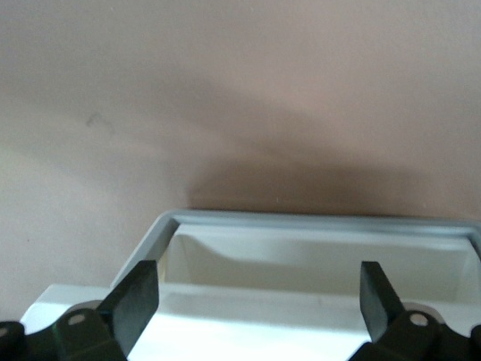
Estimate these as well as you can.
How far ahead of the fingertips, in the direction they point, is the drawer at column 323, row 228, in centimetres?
13.2 centimetres
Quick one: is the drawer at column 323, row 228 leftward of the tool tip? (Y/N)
N
